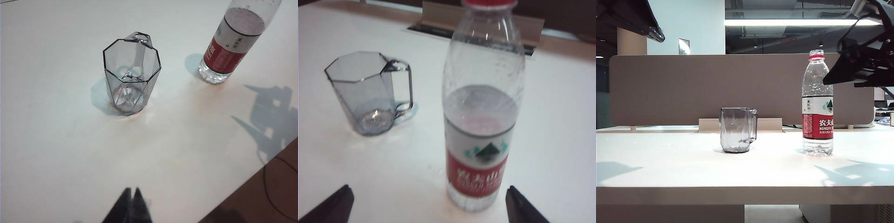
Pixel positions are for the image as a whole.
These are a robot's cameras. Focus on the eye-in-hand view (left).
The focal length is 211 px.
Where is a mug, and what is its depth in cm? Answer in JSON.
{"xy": [131, 74], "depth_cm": 37.7}
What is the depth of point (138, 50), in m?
0.32
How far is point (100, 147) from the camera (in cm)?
32.9
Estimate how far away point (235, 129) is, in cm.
38.5
